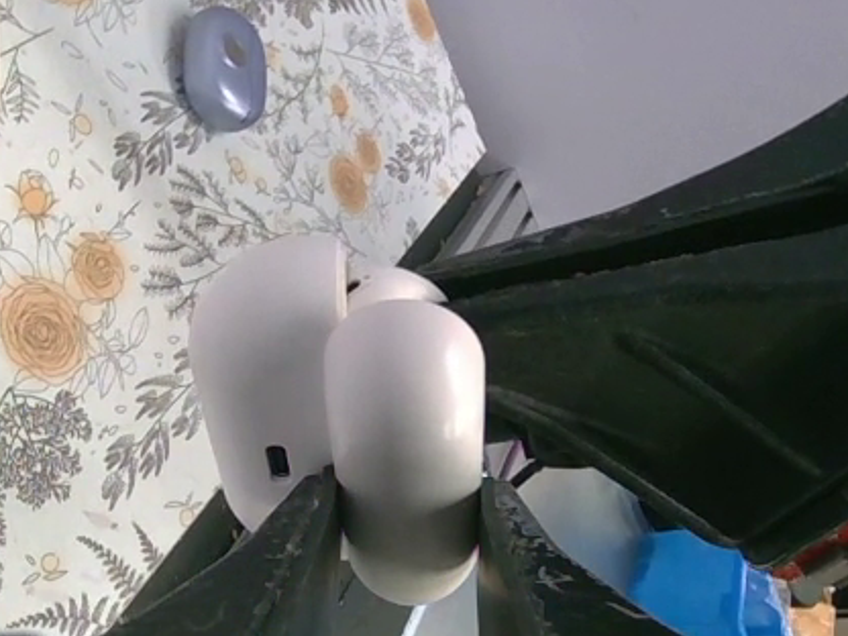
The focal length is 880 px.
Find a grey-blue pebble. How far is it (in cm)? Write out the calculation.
Pixel: (225, 74)
Edge pixels: (224, 7), (224, 131)
Apparent span = 131 - 7 = 124 px
Real span ≈ 6.2 cm
Distance = focal length * real span / apparent span = 880 * 6.2 / 124 = 44.0 cm
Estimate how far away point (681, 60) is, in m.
0.70
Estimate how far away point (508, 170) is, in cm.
80.1
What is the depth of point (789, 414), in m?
0.16
